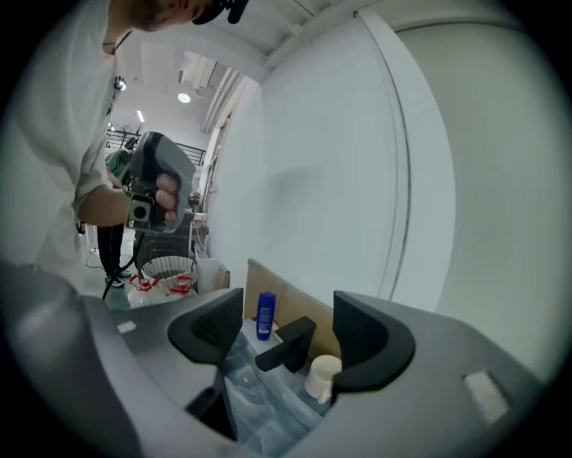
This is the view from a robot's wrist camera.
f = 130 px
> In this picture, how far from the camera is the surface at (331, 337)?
291 mm
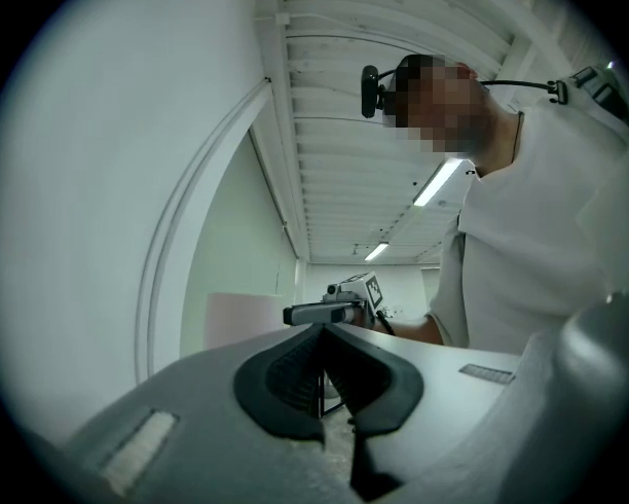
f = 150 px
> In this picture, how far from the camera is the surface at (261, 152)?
1256 mm
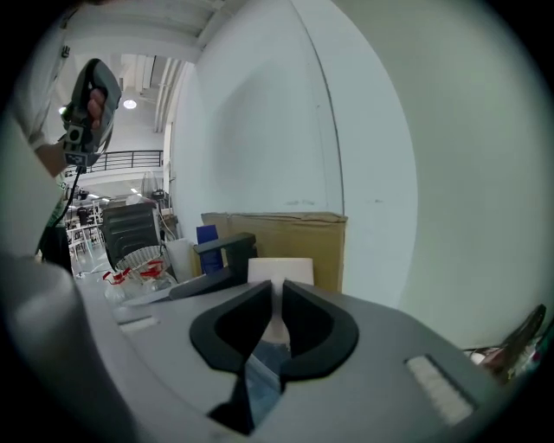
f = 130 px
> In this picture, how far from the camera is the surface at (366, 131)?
138 mm
